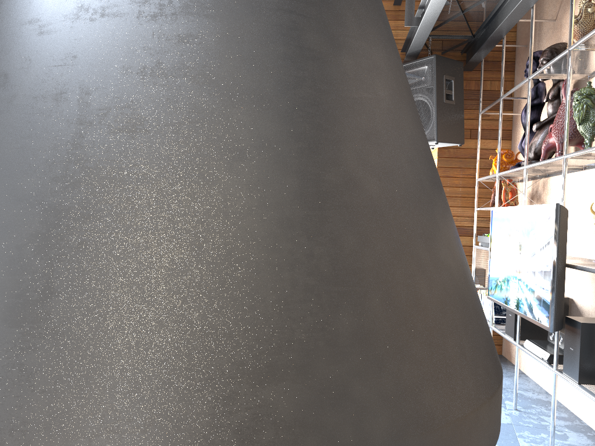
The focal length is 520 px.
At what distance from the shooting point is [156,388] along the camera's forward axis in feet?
1.65

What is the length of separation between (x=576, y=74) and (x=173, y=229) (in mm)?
3379

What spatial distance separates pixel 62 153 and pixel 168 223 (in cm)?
15

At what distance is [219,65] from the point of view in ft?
2.08

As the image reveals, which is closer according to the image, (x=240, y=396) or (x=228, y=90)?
(x=240, y=396)

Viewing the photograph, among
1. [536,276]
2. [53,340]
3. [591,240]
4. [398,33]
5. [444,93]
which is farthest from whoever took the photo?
[398,33]

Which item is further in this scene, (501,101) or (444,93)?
(444,93)

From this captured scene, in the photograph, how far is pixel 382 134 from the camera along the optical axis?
0.73m

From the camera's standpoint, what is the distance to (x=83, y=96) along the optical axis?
607mm

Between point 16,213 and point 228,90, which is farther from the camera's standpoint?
point 228,90

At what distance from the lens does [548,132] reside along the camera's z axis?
337cm

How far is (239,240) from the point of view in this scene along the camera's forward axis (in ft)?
1.87

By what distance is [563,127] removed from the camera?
9.33ft

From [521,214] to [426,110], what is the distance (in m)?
1.44

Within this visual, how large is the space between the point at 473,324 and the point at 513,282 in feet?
8.39

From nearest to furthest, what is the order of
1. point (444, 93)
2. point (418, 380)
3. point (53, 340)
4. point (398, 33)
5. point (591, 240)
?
point (53, 340) → point (418, 380) → point (591, 240) → point (444, 93) → point (398, 33)

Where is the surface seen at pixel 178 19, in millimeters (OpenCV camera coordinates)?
(-149, -254, 645)

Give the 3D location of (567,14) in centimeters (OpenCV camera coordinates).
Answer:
(190, -146, 362)

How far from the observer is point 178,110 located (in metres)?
0.60

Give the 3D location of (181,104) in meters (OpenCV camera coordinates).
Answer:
(-0.14, -0.14, 0.61)

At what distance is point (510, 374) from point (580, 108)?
7.77 ft

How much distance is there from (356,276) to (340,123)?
21 cm

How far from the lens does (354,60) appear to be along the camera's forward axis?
743 millimetres
